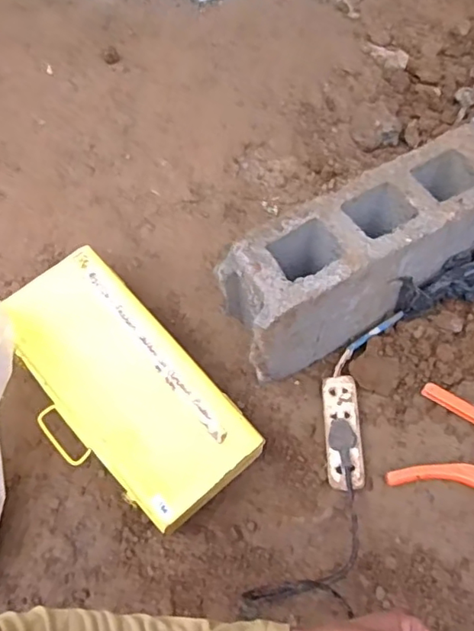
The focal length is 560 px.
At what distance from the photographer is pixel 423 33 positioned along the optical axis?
1.088m

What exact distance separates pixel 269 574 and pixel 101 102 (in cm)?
84.1

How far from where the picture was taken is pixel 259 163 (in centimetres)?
96.7

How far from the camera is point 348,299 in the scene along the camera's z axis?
2.214 feet

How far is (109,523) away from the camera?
712 mm

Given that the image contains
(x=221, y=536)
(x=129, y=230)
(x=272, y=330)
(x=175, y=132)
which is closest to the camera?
(x=272, y=330)

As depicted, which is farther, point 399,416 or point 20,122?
point 20,122

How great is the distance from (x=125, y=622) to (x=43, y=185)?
74.2cm

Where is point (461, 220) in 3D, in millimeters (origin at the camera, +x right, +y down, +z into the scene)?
(271, -112, 674)

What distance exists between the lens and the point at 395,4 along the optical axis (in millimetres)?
1141

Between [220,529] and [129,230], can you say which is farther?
[129,230]

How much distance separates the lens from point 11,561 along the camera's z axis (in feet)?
2.284

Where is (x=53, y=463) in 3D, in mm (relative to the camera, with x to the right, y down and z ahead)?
(-242, 199, 748)

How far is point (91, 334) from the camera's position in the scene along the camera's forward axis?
2.348 ft

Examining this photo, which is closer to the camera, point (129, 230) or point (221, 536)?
point (221, 536)

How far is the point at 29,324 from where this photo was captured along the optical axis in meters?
0.716

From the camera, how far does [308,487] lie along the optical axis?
70.1 cm

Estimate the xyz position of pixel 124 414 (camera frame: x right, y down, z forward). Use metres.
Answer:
(-0.137, 0.123, 0.687)

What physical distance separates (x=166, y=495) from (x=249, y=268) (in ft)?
0.909

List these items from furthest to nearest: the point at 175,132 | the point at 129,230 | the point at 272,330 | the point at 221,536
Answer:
the point at 175,132 > the point at 129,230 > the point at 221,536 > the point at 272,330

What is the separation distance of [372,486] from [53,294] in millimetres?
470

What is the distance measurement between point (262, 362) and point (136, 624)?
1.150ft

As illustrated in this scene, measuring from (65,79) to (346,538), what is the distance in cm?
93.7
